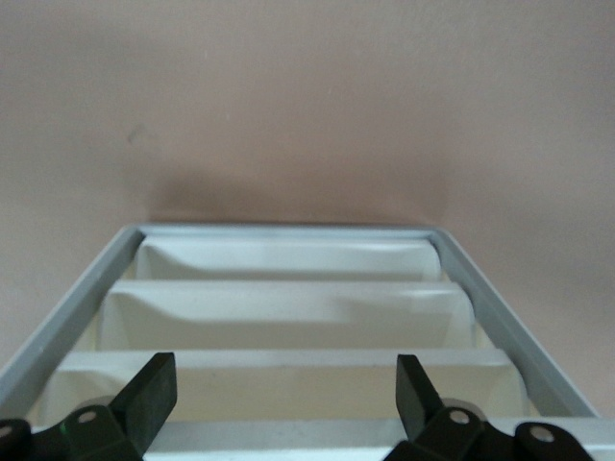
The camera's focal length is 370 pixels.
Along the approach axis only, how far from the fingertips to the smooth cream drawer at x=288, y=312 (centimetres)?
Roughly 10.5 cm.
